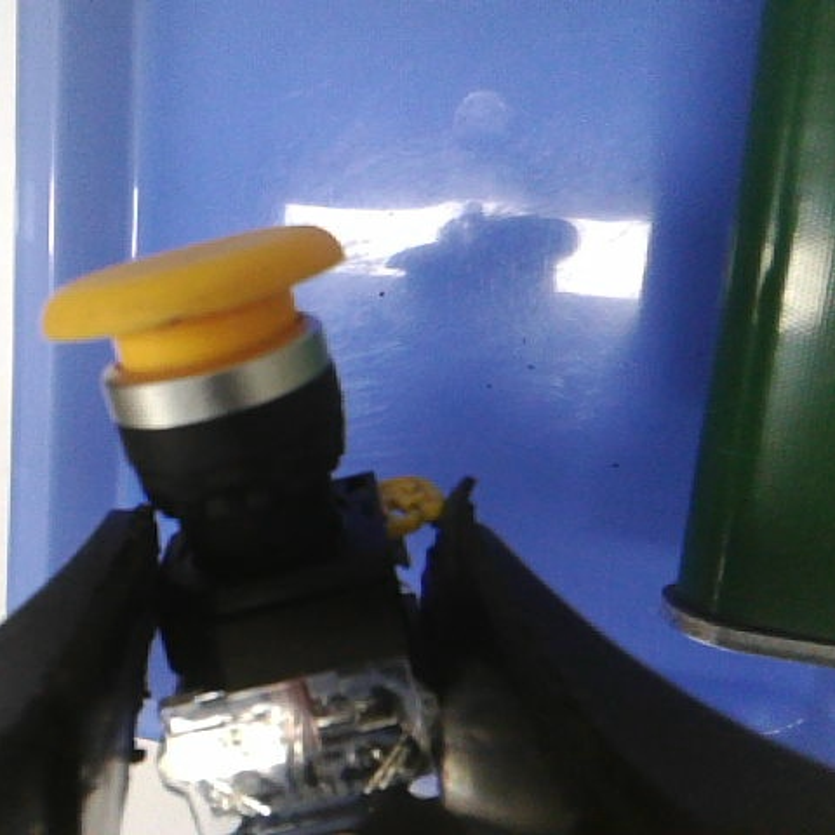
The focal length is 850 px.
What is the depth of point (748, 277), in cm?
18.2
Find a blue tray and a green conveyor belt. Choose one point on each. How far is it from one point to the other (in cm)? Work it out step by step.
Blue tray: pixel (439, 157), depth ≈ 25.2 cm
Green conveyor belt: pixel (769, 313), depth ≈ 17.9 cm
Offset across the image ≈ 7.7 cm
Depth offset = 25.2 - 17.9 = 7.3 cm
Distance = sqrt(offset across the image^2 + depth offset^2) = sqrt(7.7^2 + 7.3^2) = 10.6 cm
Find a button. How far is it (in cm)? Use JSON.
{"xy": [239, 505], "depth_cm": 10.7}
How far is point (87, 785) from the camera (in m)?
0.088
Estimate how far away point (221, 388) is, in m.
0.102
